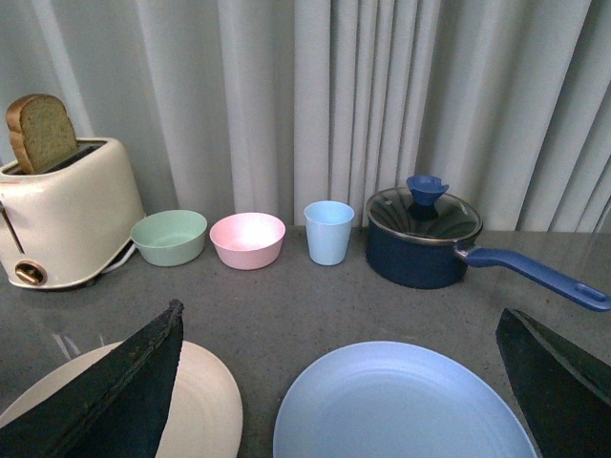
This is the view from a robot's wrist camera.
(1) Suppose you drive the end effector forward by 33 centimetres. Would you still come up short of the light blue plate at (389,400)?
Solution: no
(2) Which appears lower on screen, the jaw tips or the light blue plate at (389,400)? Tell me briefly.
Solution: The light blue plate at (389,400) is lower in the shot.
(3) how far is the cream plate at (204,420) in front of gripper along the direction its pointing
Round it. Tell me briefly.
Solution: Around 14 centimetres to go.
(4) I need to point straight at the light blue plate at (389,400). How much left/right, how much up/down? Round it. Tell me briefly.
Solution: Correction is 8 centimetres right and 27 centimetres down.
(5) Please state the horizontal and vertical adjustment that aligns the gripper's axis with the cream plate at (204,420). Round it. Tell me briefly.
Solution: You'd move 10 centimetres left and 26 centimetres down.
